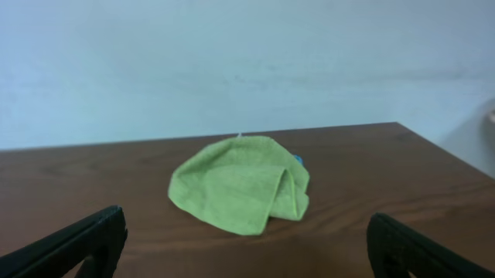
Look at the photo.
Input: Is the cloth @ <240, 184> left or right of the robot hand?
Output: left
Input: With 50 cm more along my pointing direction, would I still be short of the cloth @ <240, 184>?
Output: no
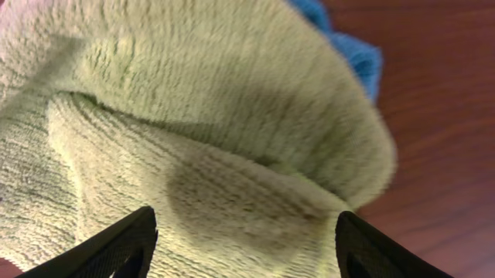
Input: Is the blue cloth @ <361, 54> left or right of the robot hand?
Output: right
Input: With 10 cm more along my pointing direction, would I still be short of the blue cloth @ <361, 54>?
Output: no
